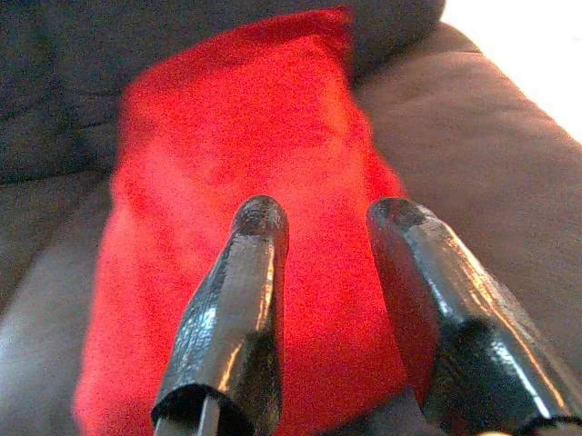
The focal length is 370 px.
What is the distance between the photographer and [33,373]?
40.9 cm

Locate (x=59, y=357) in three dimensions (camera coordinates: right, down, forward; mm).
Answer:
(-260, 163, 410)

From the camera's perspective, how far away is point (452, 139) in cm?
39.6

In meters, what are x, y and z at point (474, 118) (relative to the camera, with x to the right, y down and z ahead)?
(0.207, -0.106, 0.408)

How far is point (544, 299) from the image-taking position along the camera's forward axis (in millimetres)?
254

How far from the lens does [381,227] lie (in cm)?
8.8

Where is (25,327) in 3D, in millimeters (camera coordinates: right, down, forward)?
(-328, 143, 453)

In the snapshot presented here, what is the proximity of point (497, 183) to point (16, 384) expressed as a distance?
1.799 feet

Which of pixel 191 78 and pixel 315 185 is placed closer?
pixel 315 185

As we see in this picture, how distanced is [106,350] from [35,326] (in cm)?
20.2

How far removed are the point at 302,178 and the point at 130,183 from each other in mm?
235

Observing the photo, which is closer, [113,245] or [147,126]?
[113,245]

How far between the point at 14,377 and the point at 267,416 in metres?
0.49

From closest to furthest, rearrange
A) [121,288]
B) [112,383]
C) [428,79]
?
[112,383]
[121,288]
[428,79]

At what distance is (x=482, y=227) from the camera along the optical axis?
311 mm

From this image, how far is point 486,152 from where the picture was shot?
366 millimetres

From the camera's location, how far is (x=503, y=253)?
0.947 ft

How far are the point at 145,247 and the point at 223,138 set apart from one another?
0.512 feet

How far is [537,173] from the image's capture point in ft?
1.08

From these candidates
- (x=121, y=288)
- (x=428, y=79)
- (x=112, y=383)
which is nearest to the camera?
(x=112, y=383)

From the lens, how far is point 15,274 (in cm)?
52.8

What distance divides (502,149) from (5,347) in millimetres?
607

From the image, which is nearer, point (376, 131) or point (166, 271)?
point (166, 271)
